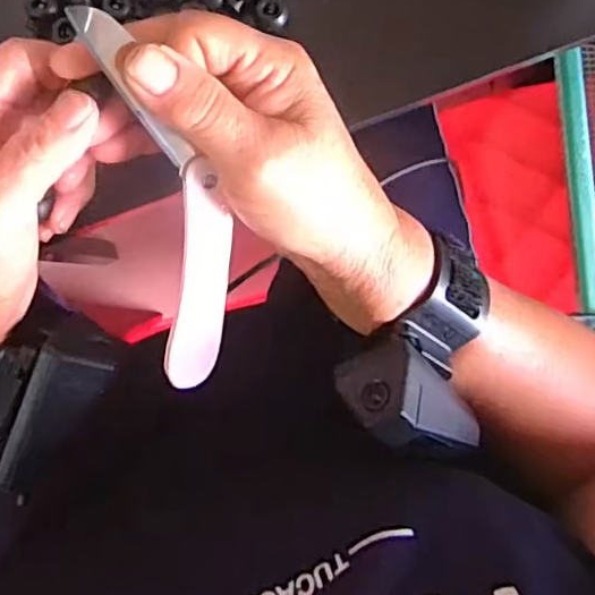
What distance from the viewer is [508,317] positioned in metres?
0.306

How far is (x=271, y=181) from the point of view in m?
0.222

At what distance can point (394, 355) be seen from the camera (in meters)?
0.260

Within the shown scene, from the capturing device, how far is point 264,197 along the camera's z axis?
0.226 metres

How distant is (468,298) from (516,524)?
81 millimetres

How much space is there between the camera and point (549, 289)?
2.004 ft

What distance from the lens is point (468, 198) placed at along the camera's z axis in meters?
0.621

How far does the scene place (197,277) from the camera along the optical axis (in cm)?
25.9

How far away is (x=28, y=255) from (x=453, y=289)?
170mm

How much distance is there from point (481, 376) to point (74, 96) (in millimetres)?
212

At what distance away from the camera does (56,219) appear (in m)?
0.269

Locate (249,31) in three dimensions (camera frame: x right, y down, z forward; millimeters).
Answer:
(-18, -100, 221)

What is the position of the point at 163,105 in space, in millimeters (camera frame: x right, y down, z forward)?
(-47, -67, 210)

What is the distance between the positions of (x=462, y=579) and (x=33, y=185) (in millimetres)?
192

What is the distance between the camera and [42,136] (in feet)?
0.716

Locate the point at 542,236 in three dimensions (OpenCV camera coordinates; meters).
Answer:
(0.224, -0.064, 0.606)

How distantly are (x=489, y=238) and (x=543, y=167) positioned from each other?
0.084 metres
